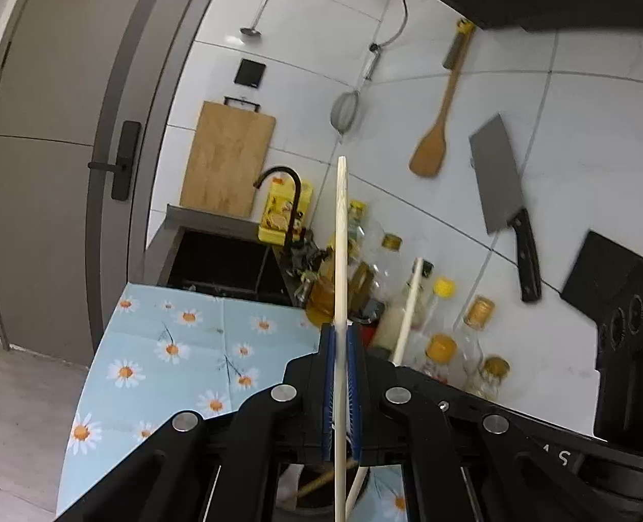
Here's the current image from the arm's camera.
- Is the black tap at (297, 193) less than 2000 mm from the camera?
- Yes.
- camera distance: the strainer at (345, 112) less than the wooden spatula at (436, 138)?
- No.
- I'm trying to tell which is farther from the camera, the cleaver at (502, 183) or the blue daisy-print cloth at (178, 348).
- The blue daisy-print cloth is farther.
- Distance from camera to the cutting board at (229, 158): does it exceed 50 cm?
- Yes.
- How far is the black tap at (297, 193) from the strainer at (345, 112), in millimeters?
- Close to 295 mm.
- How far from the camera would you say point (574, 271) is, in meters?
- Somewhere near 0.280 m.
